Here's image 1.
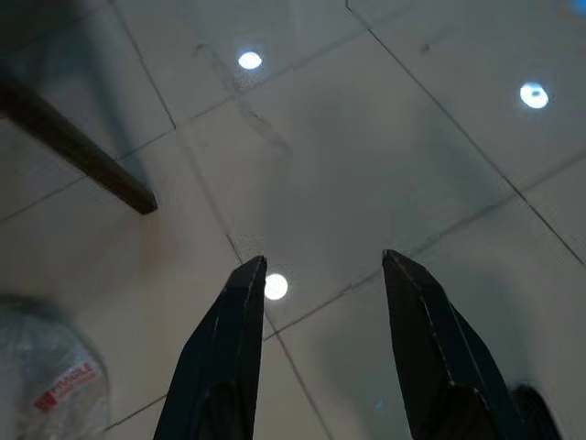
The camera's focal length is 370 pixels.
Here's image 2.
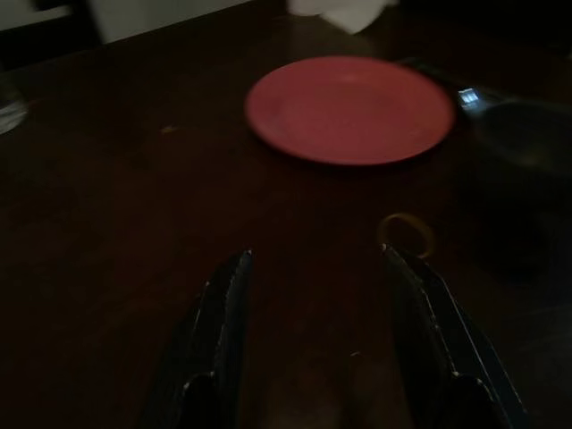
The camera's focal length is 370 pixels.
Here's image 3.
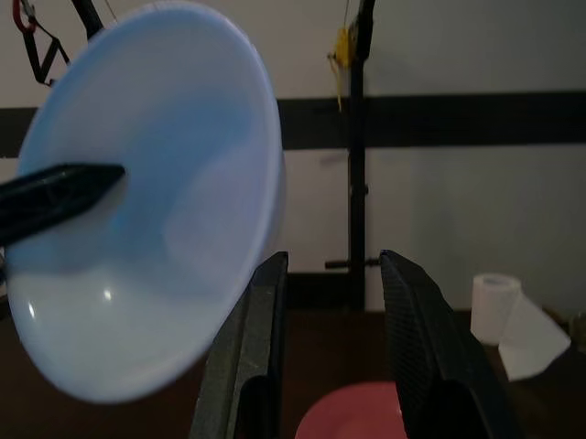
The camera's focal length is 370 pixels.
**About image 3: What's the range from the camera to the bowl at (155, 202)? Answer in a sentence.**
The camera is separated from the bowl at (155, 202) by 0.191 meters.

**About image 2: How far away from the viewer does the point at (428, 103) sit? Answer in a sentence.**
The camera's distance to the point at (428, 103) comes out to 0.390 meters.

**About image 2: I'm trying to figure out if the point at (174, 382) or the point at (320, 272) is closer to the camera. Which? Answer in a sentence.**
Between the point at (174, 382) and the point at (320, 272), the one closer to the camera is the point at (174, 382).

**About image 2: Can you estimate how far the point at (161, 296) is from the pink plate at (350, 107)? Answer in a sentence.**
Measured point to point, the pink plate at (350, 107) and the point at (161, 296) are 0.271 meters apart.

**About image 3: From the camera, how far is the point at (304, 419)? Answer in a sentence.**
The estimated depth of the point at (304, 419) from the camera is 0.426 meters.

